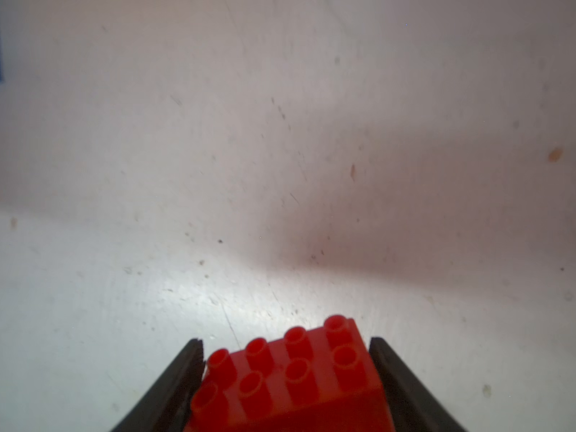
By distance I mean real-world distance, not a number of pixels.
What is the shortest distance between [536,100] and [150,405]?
0.710 feet

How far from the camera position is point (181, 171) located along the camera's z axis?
0.158 metres

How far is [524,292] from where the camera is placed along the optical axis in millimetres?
148

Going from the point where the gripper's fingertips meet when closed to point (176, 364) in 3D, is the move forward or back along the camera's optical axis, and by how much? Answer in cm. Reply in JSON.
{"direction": "back", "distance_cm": 1.7}

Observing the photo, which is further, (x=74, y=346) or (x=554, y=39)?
(x=74, y=346)

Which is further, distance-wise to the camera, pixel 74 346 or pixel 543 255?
pixel 74 346

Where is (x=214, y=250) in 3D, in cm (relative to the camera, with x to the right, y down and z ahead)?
(-5.0, 2.2, 16.1)

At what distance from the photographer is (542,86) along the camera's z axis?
5.40 inches

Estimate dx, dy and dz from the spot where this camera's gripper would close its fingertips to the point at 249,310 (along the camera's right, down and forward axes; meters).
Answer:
(-0.022, 0.010, 0.069)

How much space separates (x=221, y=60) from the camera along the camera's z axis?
15.0 cm

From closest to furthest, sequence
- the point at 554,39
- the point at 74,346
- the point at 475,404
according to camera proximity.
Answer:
the point at 554,39 → the point at 475,404 → the point at 74,346

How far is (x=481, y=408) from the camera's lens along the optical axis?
0.156m

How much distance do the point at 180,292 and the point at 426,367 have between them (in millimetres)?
168

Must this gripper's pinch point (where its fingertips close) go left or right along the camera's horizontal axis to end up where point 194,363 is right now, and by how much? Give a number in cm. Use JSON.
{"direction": "left", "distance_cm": 2.8}

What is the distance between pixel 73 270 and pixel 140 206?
7.1 cm

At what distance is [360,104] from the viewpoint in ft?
0.477

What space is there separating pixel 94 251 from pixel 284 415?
17.3 cm

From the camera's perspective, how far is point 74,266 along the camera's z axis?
0.561ft

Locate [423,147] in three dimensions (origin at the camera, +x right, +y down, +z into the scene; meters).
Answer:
(0.080, -0.038, 0.145)

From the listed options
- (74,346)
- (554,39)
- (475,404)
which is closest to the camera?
(554,39)

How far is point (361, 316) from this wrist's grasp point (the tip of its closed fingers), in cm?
8.2

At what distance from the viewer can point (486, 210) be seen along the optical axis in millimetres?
145

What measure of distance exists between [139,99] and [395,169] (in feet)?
0.554

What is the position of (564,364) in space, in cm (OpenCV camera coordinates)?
(16.3, 8.2, 14.9)

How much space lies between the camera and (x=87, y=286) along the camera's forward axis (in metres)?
0.172

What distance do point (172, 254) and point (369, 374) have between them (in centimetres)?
13.9

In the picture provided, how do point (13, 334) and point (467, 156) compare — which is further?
point (13, 334)
